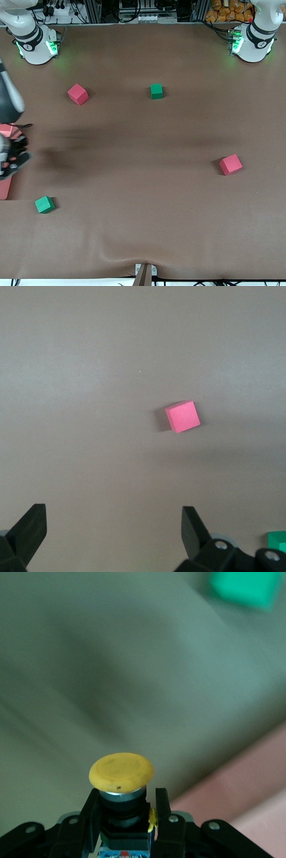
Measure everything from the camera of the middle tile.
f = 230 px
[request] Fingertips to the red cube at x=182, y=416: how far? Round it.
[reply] 0.41 m
